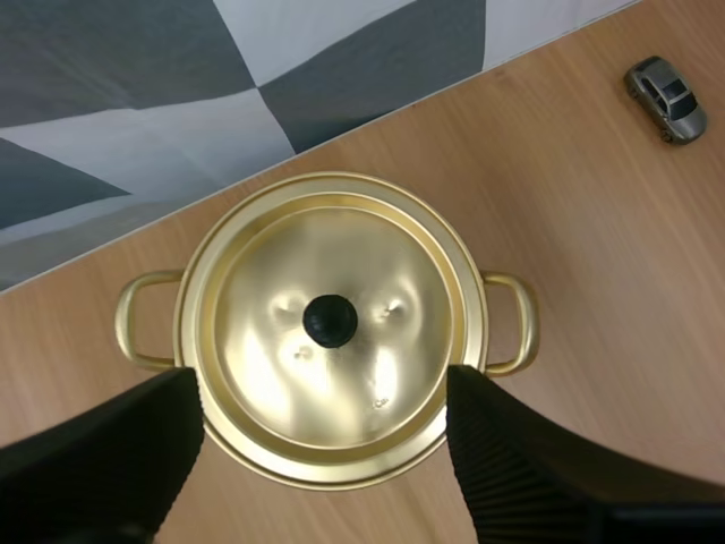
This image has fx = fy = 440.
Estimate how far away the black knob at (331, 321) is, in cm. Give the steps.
Real size ≈ 2.9 cm
Edges: (311, 301), (349, 338)
Size in the image = √((349 - 311)² + (338 - 301)²) = 53 px
Distance = focal length × real size / size in the image = 440 × 2.9 / 53 = 24.1 cm
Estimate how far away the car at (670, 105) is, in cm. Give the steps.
Real size ≈ 6.7 cm
Edges: (639, 63), (695, 138)
Size in the image = √((695 - 639)² + (138 - 63)²) = 94 px
Distance = focal length × real size / size in the image = 440 × 6.7 / 94 = 31.4 cm
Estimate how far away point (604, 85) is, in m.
0.331
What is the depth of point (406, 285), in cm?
24.8
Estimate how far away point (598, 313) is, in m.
0.310
